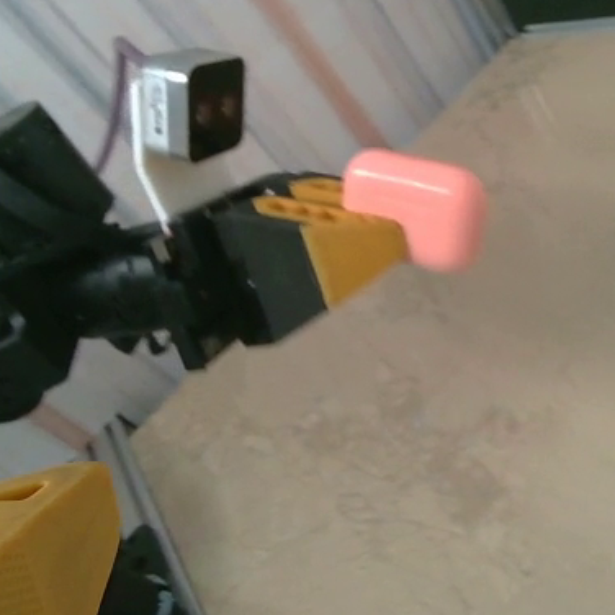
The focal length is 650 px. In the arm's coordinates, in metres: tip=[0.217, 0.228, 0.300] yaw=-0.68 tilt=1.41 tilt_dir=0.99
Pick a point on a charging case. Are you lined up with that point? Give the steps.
Charging case: at (417, 208)
Where the gripper would land, going straight down: below the image
Error right in the image: about -0.020 m
Error up in the image: about 0.158 m
Image right, in the arm's axes = (cos(yaw), sin(yaw)) = (cos(-0.68), sin(-0.68)) = (0.778, -0.629)
Image up, in the arm's axes = (-sin(yaw), cos(yaw)) = (0.629, 0.778)
Move = error right * image right + error up * image up = -0.020 * (0.778, -0.629) + 0.158 * (0.629, 0.778) = (0.084, 0.136) m
Goal = tip + move = (0.217, 0.228) + (0.084, 0.136) = (0.301, 0.364) m
Distance to move = sqrt(0.084^2 + 0.136^2) = 0.160 m
Lined up (within 0.02 m)? 0.160 >= 0.02, so no
